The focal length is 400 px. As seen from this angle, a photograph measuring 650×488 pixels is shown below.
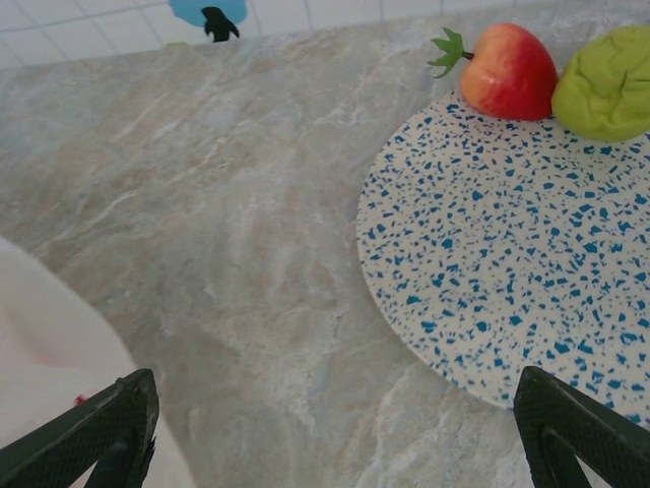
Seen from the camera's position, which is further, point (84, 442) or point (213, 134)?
point (213, 134)

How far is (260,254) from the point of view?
306 mm

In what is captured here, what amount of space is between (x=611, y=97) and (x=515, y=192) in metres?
0.077

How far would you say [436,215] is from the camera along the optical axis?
0.282 metres

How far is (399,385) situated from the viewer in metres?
0.243

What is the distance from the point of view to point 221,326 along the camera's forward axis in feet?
0.941

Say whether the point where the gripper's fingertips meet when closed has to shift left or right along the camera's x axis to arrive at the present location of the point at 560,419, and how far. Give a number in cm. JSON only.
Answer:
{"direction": "right", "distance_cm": 4.3}

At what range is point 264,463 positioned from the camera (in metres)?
0.241

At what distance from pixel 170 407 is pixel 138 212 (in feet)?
0.570

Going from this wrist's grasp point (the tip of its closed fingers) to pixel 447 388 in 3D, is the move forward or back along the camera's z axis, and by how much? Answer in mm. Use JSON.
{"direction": "forward", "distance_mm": 141}

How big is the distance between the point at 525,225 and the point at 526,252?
2.0 cm

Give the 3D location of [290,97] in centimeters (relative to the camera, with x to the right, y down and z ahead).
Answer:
(-3.6, -13.9, 37.4)

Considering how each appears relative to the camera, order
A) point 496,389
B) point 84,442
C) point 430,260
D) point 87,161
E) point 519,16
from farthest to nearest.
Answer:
point 87,161 > point 519,16 > point 430,260 > point 496,389 > point 84,442

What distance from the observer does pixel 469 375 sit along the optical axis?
227 mm

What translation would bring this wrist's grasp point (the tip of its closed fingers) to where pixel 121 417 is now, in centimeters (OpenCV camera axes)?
(-4.4, 0.0, -1.6)

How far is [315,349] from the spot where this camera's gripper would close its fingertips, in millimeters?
173

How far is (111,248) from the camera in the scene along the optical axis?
1.123ft

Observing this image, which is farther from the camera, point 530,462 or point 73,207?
point 73,207

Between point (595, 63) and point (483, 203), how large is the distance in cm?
10.5

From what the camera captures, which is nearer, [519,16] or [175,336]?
[175,336]

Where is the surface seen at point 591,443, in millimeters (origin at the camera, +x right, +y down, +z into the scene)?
(45, 34, 67)

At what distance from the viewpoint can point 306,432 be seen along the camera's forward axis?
243mm

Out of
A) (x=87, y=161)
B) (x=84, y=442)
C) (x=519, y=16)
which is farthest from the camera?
(x=87, y=161)

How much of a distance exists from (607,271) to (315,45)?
1.073ft

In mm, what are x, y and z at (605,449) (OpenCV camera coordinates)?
(45, 33, 64)

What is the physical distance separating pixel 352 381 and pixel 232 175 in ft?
0.665

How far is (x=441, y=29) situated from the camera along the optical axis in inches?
14.54
